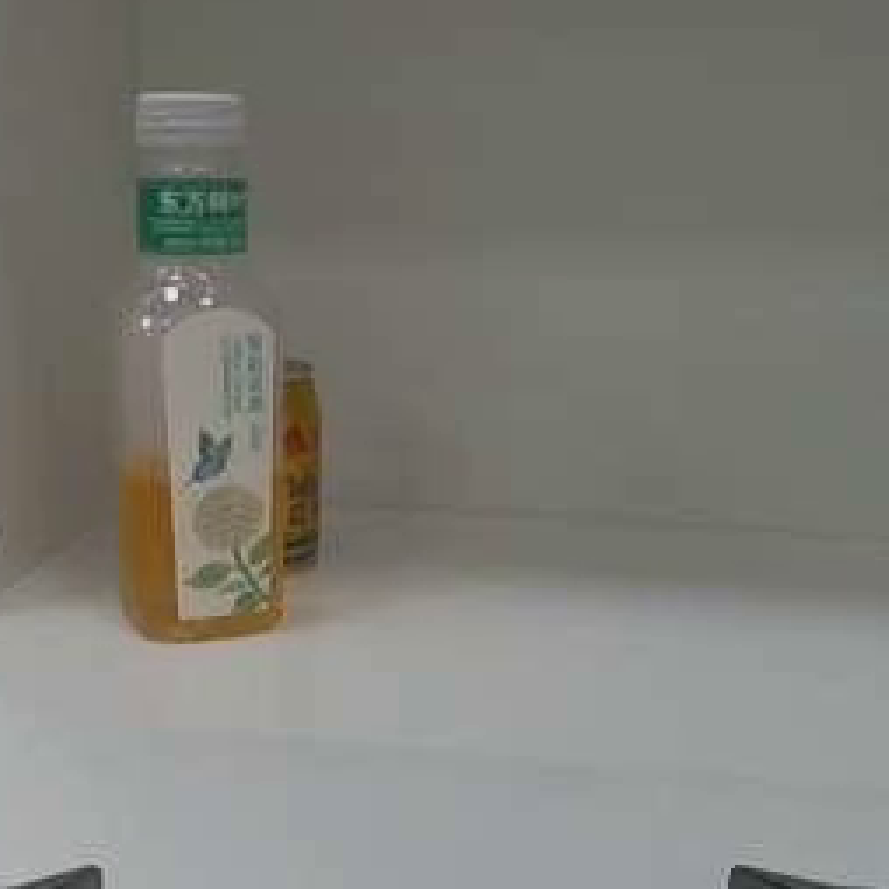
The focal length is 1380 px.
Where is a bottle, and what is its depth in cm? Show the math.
Pixel: (197, 481)
Opposite edges: (201, 96), (201, 638)
Size in pixels = 638 - 96 = 542 px
Real size ~ 20.1 cm
Depth = focal length * real size / size in pixels = 1380 * 20.1 / 542 = 51.2 cm
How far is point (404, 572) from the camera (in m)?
0.638
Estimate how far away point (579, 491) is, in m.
0.727
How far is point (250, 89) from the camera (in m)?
0.699
